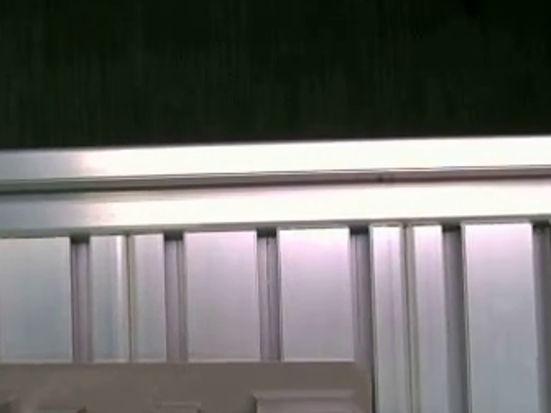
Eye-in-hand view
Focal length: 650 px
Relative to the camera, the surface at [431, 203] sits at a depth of 28.2 cm.
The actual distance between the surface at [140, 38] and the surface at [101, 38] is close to 6.7 cm.
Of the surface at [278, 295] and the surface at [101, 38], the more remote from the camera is the surface at [101, 38].
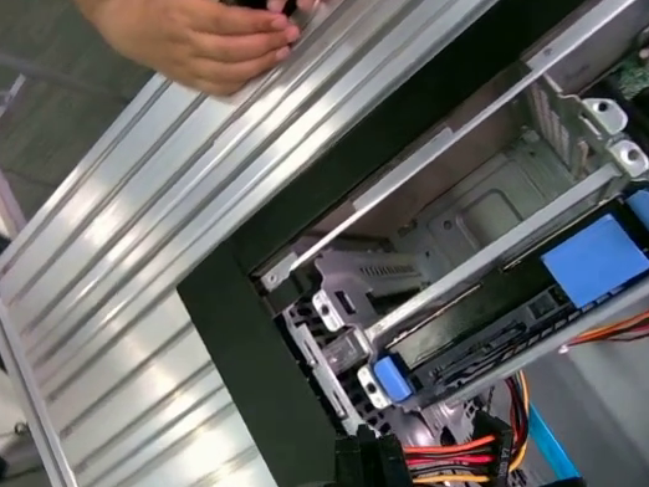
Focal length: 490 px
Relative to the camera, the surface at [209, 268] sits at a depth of 20.8 cm.
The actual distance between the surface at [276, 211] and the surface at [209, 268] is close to 4.0 cm.
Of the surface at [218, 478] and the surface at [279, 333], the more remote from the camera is the surface at [218, 478].
